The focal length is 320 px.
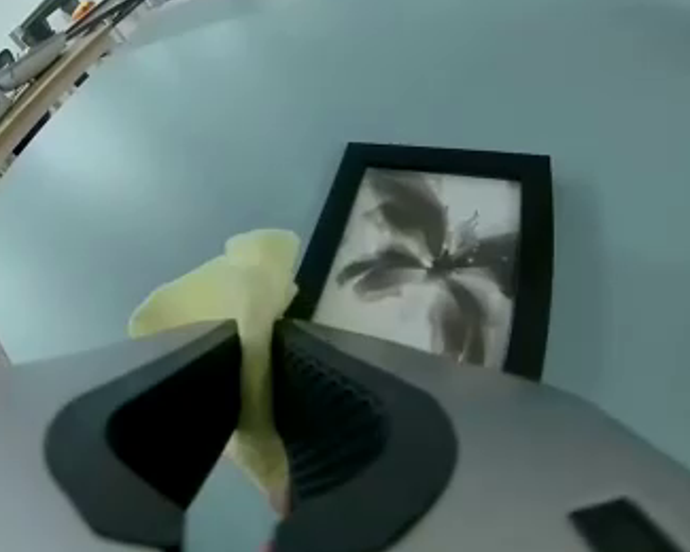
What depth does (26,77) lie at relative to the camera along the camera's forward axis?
65.9 centimetres

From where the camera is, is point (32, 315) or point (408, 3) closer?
point (32, 315)

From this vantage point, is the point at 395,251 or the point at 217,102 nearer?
the point at 395,251

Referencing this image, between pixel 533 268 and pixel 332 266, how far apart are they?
3.75 inches

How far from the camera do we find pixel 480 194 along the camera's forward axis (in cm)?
16.5

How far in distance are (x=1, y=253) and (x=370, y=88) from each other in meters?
0.465

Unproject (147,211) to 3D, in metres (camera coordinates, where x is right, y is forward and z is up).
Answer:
(-0.159, 0.222, 0.044)

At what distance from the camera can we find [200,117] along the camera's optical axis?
10.14 inches

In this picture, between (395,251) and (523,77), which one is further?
(523,77)

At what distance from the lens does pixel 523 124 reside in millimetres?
177

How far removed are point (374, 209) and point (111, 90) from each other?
0.510m

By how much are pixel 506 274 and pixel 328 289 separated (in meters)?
0.083

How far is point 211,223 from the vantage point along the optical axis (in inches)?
7.99

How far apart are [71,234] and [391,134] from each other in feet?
0.992

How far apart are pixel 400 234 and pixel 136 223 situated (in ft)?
0.661

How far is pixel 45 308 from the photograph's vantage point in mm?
206

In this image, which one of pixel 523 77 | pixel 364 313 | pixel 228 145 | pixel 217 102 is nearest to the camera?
pixel 364 313

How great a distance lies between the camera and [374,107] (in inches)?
8.26

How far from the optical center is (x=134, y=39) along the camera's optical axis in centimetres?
46.8

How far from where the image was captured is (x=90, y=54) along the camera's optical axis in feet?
2.388

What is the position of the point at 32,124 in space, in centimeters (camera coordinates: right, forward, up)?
(-103.7, 64.3, 42.9)

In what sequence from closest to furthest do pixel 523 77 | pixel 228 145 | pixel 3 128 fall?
pixel 523 77
pixel 228 145
pixel 3 128

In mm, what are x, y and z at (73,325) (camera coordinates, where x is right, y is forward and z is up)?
(-196, 194, -54)
